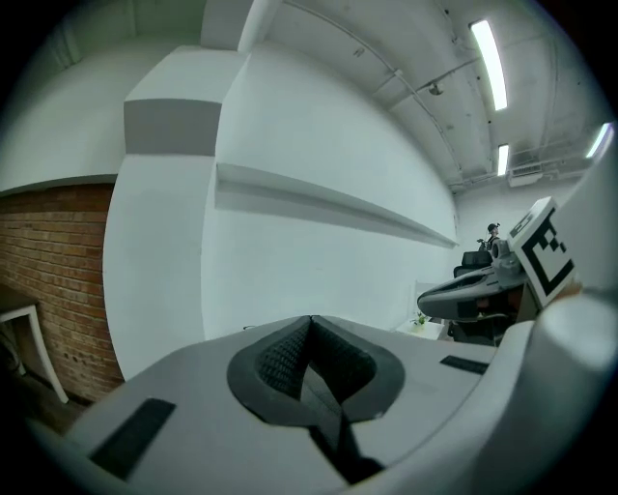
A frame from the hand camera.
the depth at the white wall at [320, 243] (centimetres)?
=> 91.3 centimetres.
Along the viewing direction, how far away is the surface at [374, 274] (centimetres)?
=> 117.5 centimetres.
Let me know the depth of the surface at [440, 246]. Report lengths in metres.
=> 2.517 metres.
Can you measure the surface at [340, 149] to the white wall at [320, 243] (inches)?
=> 25.9 inches.
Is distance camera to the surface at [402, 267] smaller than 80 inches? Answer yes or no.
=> Yes.
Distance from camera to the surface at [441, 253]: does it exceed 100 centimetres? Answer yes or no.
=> Yes.
